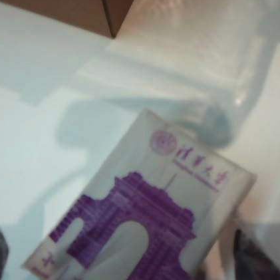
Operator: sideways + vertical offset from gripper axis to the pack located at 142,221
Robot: 0.7 cm to the right / 0.0 cm up
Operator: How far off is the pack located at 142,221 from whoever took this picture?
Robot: 10.2 cm
